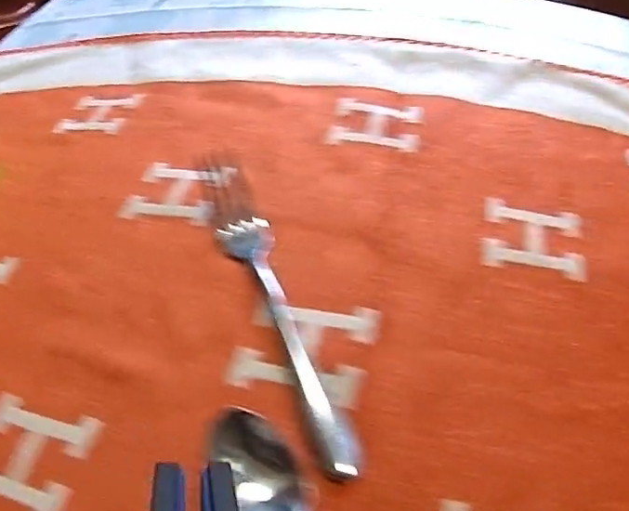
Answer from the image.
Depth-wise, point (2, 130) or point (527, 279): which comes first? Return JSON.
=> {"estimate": "point (527, 279)"}
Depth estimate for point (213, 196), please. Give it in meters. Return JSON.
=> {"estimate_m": 0.277}
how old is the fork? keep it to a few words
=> can't tell from the photo
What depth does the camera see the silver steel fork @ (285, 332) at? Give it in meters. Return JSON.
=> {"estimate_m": 0.217}
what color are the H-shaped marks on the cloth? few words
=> white or off-white
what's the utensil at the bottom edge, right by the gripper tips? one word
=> Spoon
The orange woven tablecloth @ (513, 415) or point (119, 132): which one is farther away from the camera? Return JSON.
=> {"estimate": "point (119, 132)"}
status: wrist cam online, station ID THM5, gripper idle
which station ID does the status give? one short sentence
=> The station ID is THM5.
